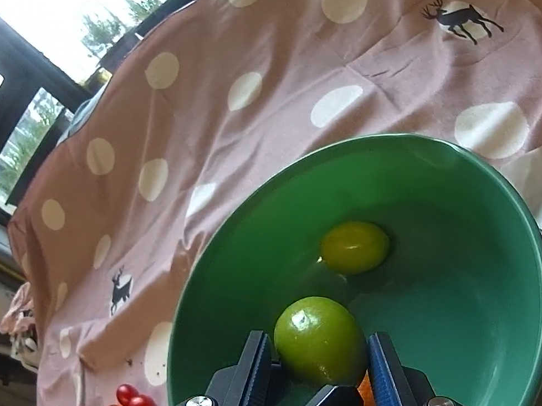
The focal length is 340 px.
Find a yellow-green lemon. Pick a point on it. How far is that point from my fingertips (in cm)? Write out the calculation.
Where the fingertips would meet: at (322, 348), depth ≈ 12.9 cm
Yellow-green lemon: at (354, 246), depth ≈ 21.9 cm
Ahead = object depth − fingertip depth = 21.9 − 12.9 = 9.0 cm
Right of the fingertips ≈ 2.2 cm
Down from the fingertips ≈ -4.1 cm
Straight-line distance = √(ahead² + right² + down²) = √(9.0² + 2.2² + (-4.1)²) = 10.1 cm
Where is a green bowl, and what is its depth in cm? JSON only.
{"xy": [532, 229], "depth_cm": 10.8}
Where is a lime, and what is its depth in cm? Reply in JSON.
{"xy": [320, 348], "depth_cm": 11.0}
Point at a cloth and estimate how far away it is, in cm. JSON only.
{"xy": [377, 57], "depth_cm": 36.4}
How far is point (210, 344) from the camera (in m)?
0.208
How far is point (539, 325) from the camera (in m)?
0.094
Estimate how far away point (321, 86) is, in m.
0.393
